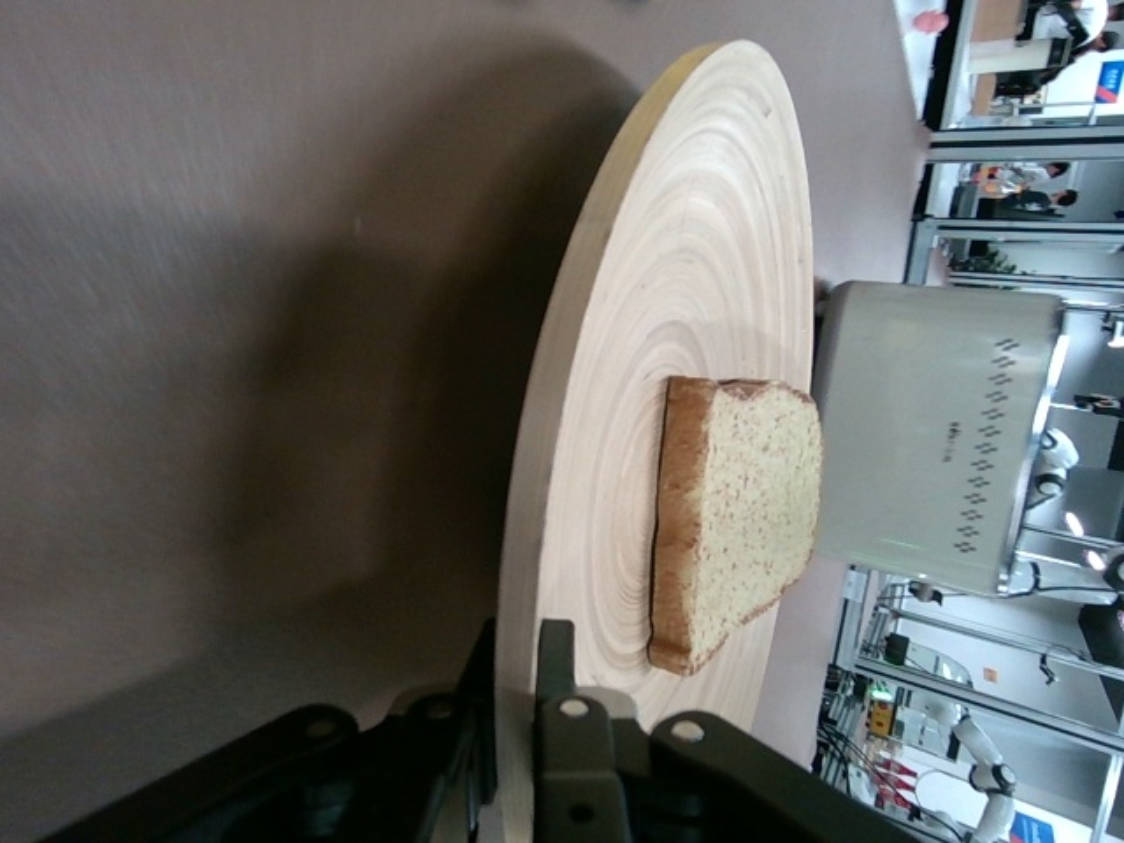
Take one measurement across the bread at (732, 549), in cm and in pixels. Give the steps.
Physical span: about 11.1 cm
Edges: (725, 644), (747, 379)
Span in pixels = sqrt((747 - 725)^2 + (644 - 379)^2) = 266 px
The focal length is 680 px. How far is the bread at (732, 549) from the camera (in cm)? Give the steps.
Depth = focal length * physical span / span in pixels = 680 * 11.1 / 266 = 28.4 cm
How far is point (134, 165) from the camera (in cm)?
10.4
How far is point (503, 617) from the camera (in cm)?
12.5
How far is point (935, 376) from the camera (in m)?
0.535
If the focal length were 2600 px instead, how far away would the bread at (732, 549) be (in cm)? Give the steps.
Depth = focal length * physical span / span in pixels = 2600 * 11.1 / 266 = 108.5 cm
